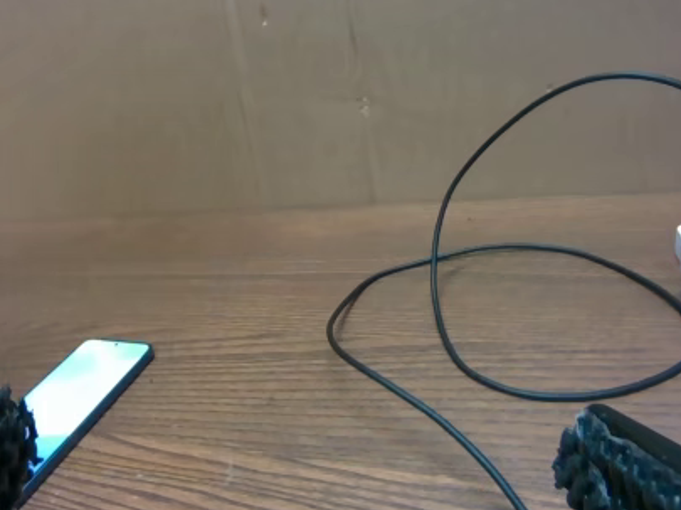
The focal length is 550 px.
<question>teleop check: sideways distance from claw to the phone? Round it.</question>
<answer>Just about 18 cm to the left.</answer>
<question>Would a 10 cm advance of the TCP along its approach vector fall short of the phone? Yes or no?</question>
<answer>yes</answer>
